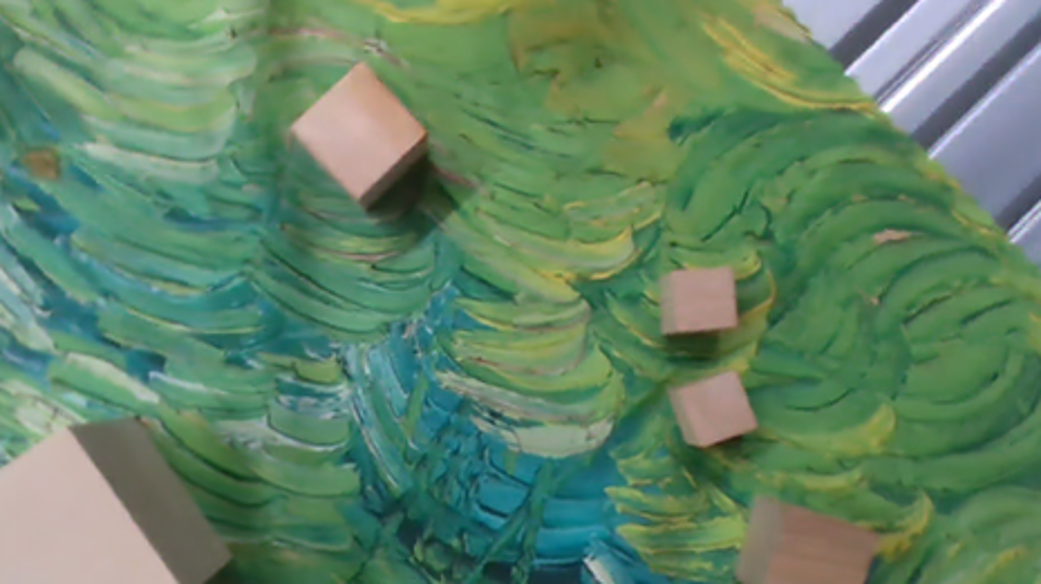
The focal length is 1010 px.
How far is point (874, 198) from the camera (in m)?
0.340
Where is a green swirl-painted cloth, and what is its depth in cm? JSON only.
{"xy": [68, 253], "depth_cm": 33.6}
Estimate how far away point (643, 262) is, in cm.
34.0
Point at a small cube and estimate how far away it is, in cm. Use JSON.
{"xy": [361, 135], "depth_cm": 31.0}
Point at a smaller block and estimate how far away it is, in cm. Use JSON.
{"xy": [710, 401], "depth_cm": 32.0}
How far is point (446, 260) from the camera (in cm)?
33.8
